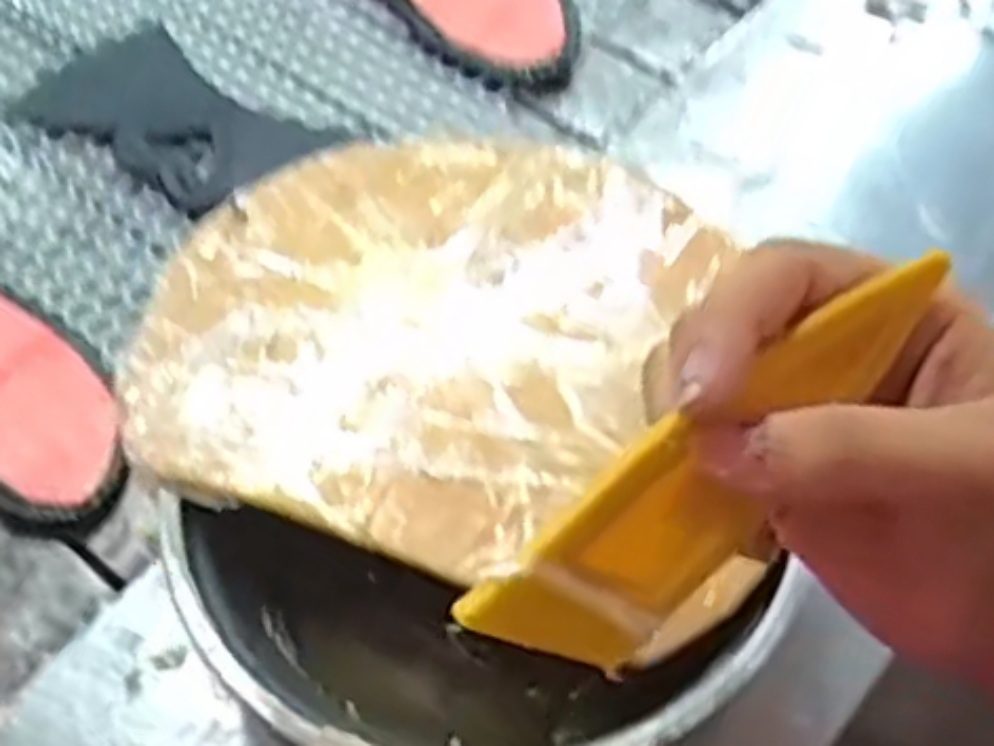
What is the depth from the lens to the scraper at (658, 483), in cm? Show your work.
Opposite edges: (514, 646), (949, 255)
Actual span parallel to the image plane ≈ 12.1 cm
Span in pixels = √((949 − 514)² + (646 − 255)²) = 585 px
Focal length ≈ 1240 px
Distance = focal length × actual span ÷ span in pixels = 1240 × 12.1 ÷ 585 = 25.6 cm
